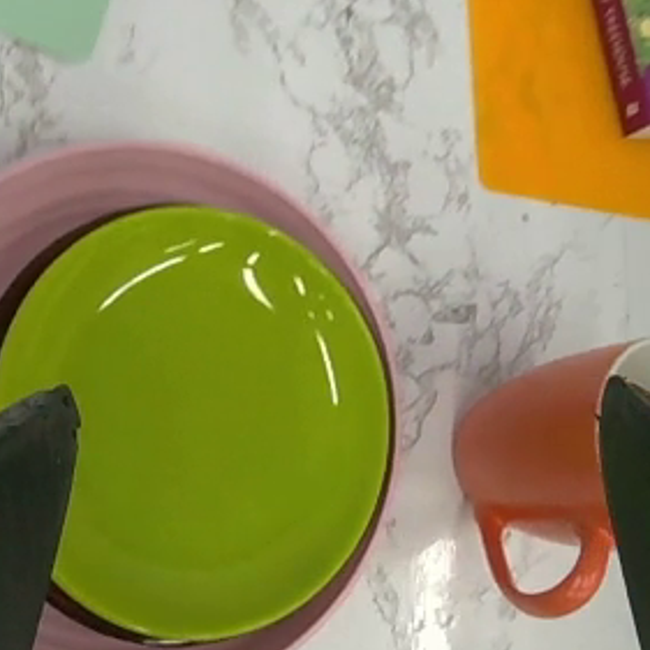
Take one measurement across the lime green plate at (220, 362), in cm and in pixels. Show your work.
True span ≈ 15.0 cm
Edges: (126, 218), (273, 620)
Span in the image = sqrt((273 - 126)^2 + (620 - 218)^2) = 428 px
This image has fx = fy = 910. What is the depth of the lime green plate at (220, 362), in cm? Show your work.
Distance = focal length * true span / span in the image = 910 * 15.0 / 428 = 31.9 cm
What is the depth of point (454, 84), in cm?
46.0
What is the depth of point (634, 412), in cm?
12.9
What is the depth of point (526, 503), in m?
0.362
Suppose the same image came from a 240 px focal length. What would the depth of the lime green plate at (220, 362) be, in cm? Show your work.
Distance = focal length * true span / span in the image = 240 * 15.0 / 428 = 8.4 cm
